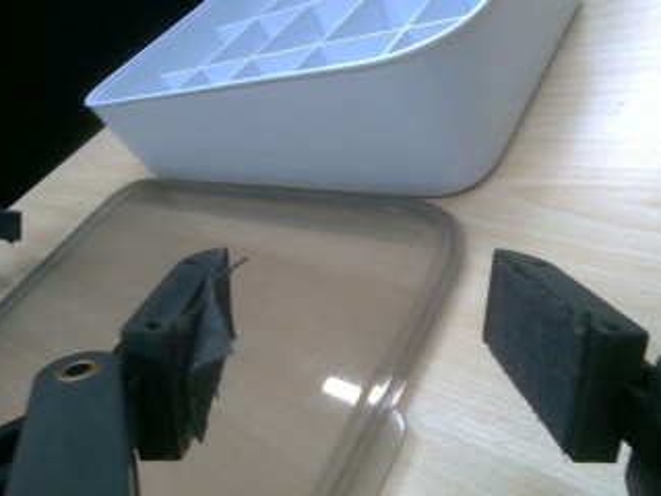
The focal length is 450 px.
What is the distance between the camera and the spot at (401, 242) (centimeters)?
21.8 centimeters
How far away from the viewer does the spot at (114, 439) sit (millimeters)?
52 millimeters
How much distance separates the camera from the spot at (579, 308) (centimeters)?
7.3 centimeters
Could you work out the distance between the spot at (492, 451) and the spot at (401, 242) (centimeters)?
10.2 centimeters
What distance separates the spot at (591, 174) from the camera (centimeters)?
20.1 centimeters
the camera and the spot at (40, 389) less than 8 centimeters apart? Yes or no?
yes
